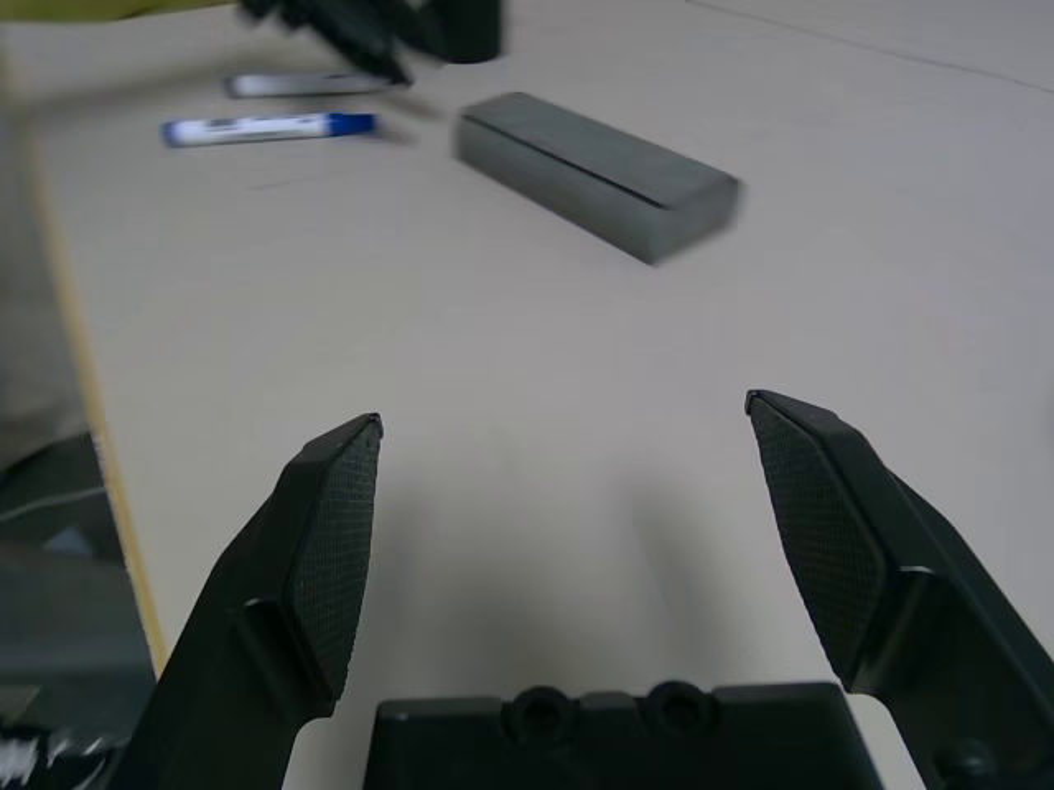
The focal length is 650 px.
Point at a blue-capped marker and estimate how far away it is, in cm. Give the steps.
Location: (317, 124)
Edge pixels: (162, 134), (374, 121)
Span in the image = √((374 − 162)² + (134 − 121)²) = 212 px
Real span ≈ 12.6 cm
Distance from the camera = focal length × real span / span in the image = 650 × 12.6 / 212 = 38.6 cm
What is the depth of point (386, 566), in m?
0.180
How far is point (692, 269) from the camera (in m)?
0.283
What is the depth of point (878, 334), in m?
0.254
